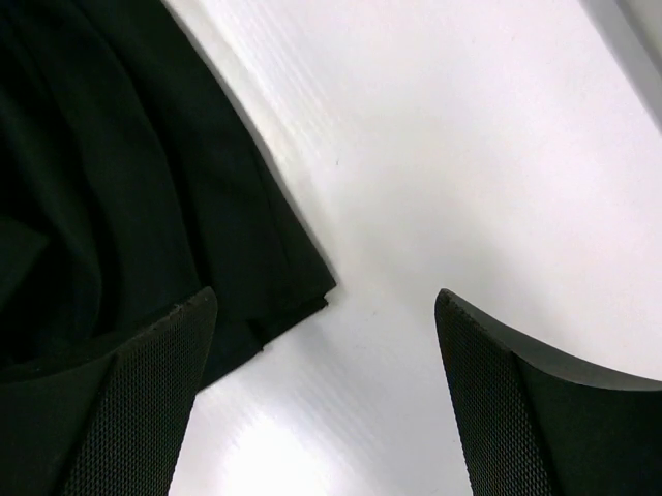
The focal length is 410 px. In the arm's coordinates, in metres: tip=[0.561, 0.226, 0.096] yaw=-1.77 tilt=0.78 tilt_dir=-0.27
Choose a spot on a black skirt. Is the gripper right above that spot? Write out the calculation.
Black skirt: at (141, 198)
Going straight down, the gripper lands at: (320, 268)
Gap right in the picture ~ -0.093 m
Gap up in the picture ~ 0.037 m
Picture right, in the arm's axes = (cos(yaw), sin(yaw)) = (cos(-1.77), sin(-1.77)) = (-0.198, -0.980)
Picture up, in the arm's axes = (-sin(yaw), cos(yaw)) = (0.980, -0.198)
Move = gap right * picture right + gap up * picture up = -0.093 * (-0.198, -0.980) + 0.037 * (0.980, -0.198) = (0.055, 0.084) m
Goal = tip + move = (0.561, 0.226) + (0.055, 0.084) = (0.616, 0.310) m
Distance to move = sqrt(0.055**2 + 0.084**2) = 0.100 m
Lined up (within 0.02 m)? 0.100 >= 0.02, so no
